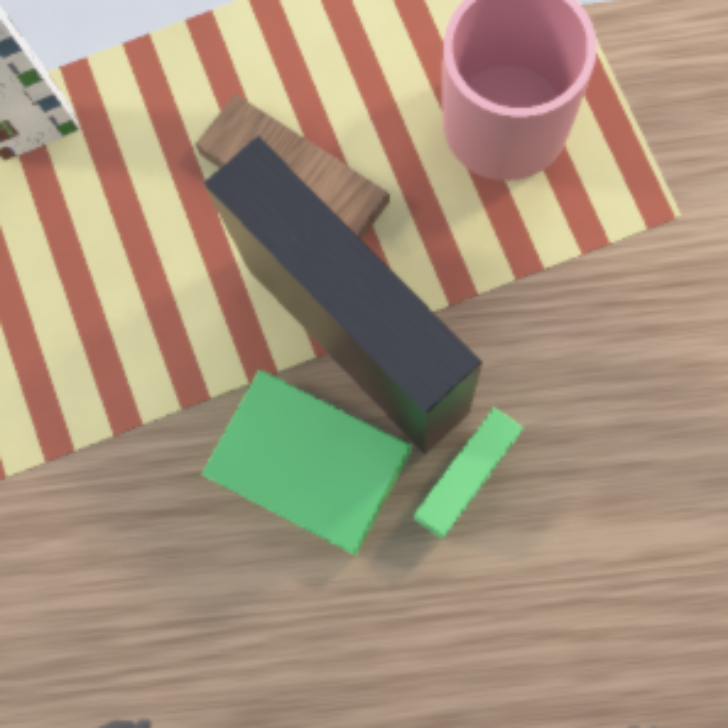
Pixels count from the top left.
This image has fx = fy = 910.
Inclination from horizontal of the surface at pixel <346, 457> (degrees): 0
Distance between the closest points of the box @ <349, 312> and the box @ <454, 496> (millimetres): 10
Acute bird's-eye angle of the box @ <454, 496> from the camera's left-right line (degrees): 53
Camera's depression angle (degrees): 75
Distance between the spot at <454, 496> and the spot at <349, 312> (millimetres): 115
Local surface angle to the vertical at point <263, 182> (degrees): 90
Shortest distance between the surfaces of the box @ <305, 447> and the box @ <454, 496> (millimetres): 18
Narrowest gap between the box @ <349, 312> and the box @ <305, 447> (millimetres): 4
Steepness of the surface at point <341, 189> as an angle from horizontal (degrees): 0
